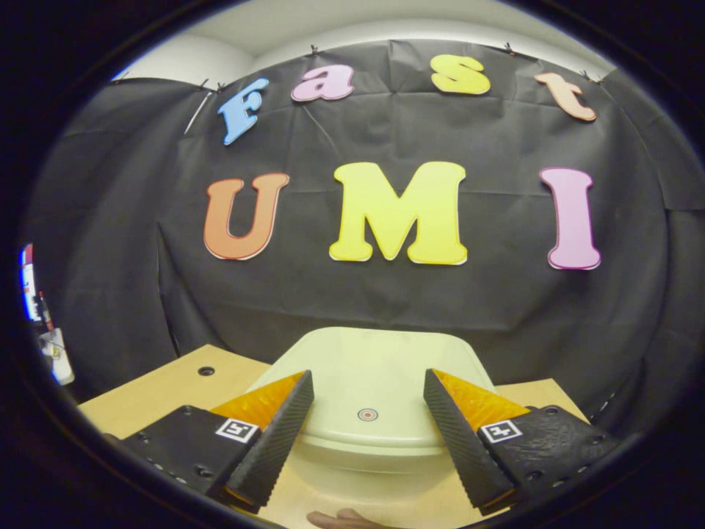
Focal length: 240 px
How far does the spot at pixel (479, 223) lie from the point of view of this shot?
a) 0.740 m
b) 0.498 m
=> b
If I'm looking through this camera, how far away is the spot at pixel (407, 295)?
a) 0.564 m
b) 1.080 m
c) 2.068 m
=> a
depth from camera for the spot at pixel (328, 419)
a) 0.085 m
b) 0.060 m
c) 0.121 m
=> c
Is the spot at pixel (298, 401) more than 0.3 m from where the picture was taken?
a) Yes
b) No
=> b
